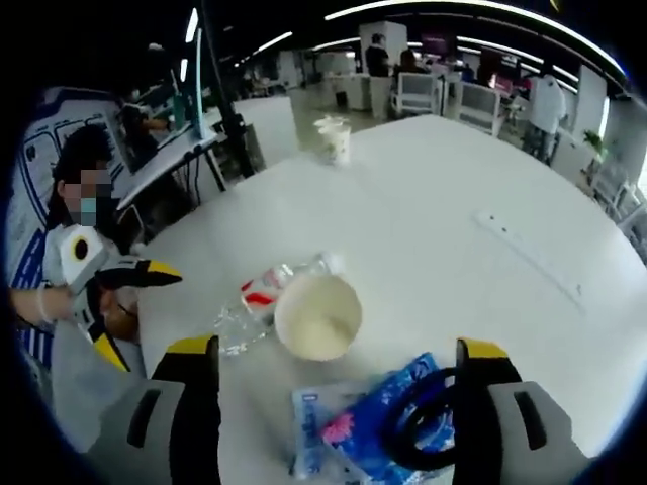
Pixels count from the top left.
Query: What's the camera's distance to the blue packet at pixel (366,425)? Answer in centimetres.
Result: Depth: 13.3 centimetres.
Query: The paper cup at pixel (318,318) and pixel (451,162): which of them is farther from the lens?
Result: Pixel (451,162) is the farther one.
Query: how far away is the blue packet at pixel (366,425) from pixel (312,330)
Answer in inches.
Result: Estimated: 4.5 inches.
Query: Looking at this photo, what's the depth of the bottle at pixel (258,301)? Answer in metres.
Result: I'd say 0.195 metres.
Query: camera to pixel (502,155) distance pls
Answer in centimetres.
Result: Around 47.9 centimetres.
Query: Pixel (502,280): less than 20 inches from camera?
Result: yes
